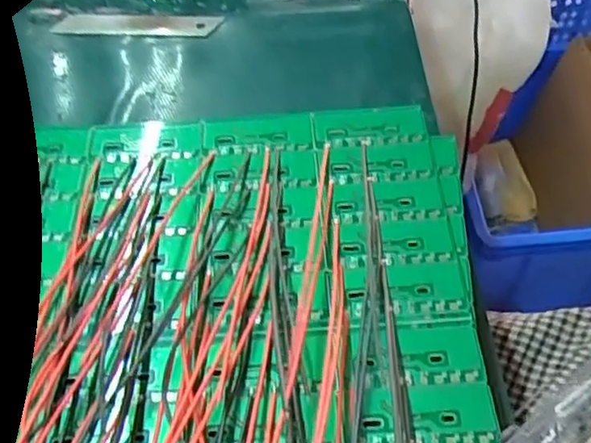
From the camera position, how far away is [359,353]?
21.4cm

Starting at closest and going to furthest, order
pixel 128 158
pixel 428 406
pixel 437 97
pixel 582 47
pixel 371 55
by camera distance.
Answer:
pixel 428 406, pixel 128 158, pixel 371 55, pixel 437 97, pixel 582 47

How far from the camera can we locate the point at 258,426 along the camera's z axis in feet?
0.660

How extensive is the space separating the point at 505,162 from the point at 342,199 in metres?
0.937

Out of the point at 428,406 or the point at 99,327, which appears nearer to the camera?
the point at 428,406

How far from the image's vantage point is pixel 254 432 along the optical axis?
0.200 meters

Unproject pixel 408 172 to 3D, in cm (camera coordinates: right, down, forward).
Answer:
(4.5, -2.0, 25.9)

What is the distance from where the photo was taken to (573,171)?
3.628 feet

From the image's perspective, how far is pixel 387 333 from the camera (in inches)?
8.53

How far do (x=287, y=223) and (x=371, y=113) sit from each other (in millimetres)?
67

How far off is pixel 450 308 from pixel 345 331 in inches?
1.47

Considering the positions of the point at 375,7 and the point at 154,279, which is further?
the point at 375,7

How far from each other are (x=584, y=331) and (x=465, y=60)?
467 millimetres

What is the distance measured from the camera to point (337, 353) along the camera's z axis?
0.703ft

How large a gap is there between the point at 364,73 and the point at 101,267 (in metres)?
0.181

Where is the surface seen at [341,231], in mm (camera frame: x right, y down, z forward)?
(17, 4, 244)

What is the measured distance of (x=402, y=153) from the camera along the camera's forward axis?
26.6 centimetres

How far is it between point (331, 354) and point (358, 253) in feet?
0.137

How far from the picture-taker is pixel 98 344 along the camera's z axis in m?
0.219

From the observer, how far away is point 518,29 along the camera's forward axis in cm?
77.8

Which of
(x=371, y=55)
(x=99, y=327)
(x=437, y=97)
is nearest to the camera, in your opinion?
(x=99, y=327)

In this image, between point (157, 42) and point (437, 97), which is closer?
point (157, 42)

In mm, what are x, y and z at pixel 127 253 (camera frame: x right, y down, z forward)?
(-63, 12, 241)
